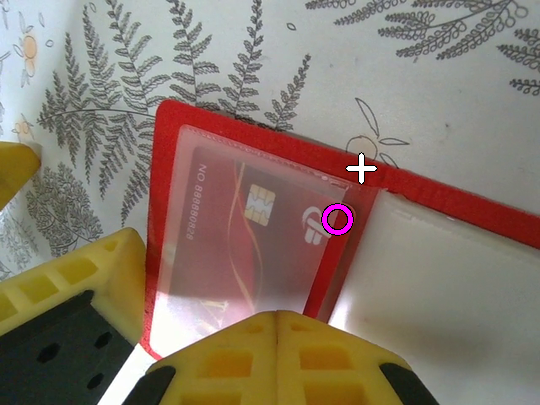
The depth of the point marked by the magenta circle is 3.6 in.
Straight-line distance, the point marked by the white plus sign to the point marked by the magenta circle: 0.6 in.
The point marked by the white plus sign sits 3.4 in from the camera.
